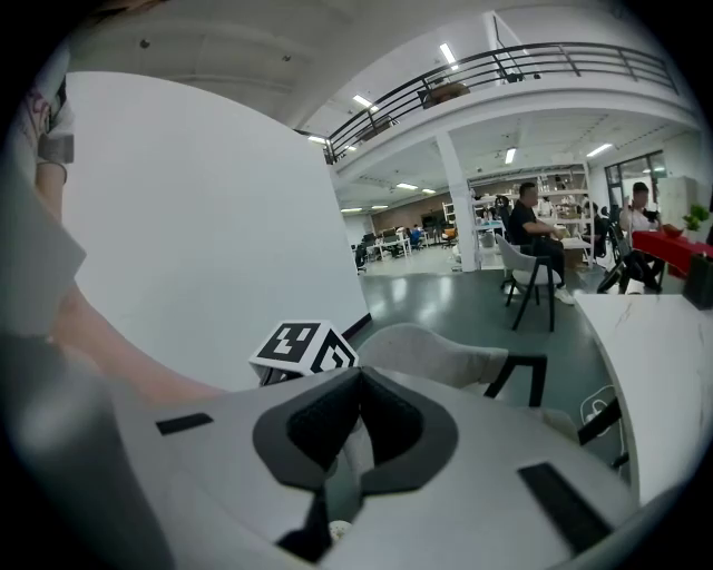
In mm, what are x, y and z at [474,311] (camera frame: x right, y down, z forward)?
(1175, 277, 1539)

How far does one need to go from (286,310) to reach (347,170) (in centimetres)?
335.8

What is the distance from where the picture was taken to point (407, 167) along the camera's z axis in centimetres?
362.5

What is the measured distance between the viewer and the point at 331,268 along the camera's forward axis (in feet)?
5.13

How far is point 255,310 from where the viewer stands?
40.53 inches

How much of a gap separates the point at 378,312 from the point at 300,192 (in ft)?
5.35

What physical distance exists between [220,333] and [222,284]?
0.30 meters

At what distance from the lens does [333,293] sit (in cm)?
157.9

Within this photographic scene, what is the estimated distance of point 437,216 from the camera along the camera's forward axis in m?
5.97

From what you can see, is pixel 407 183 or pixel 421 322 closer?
pixel 421 322

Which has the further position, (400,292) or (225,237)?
(400,292)

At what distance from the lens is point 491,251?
243.2cm

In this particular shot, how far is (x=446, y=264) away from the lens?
3.54 meters

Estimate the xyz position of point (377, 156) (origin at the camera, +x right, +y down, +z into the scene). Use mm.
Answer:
(316, -2461, 2757)

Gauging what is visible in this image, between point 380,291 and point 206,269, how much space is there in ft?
8.21

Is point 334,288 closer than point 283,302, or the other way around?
point 283,302

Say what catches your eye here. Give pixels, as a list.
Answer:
- chair (433, 352)

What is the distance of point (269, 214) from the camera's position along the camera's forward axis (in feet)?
3.60
